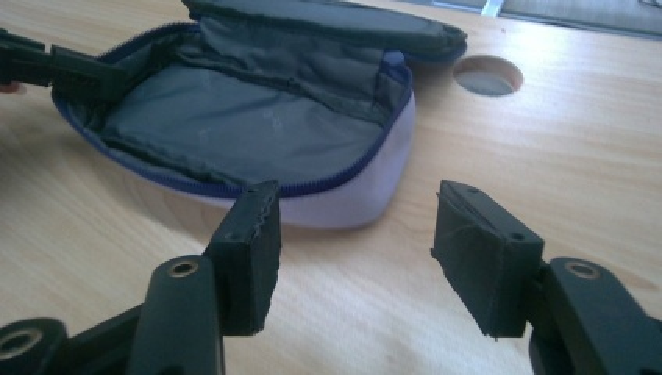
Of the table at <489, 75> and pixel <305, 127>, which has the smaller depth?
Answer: Pixel <305, 127> is nearer.
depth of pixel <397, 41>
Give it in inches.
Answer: Pixel <397, 41> sits about 8.4 in away.
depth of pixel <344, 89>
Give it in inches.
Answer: That's 9.1 in.
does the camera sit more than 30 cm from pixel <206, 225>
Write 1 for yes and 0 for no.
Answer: 0
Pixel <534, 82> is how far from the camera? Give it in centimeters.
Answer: Looks like 24.5 cm.
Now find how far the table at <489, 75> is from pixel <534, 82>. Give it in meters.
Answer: They're about 0.034 m apart.
